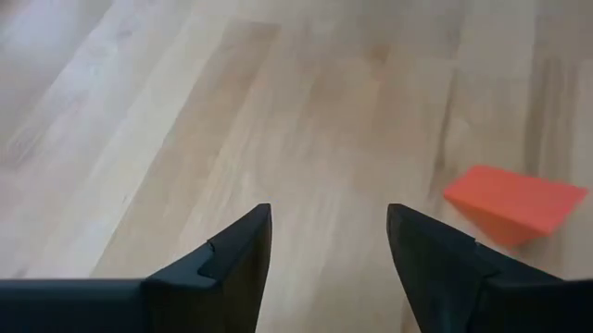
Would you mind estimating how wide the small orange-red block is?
The small orange-red block: about 37 mm.

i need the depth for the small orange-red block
Approximately 139 mm.

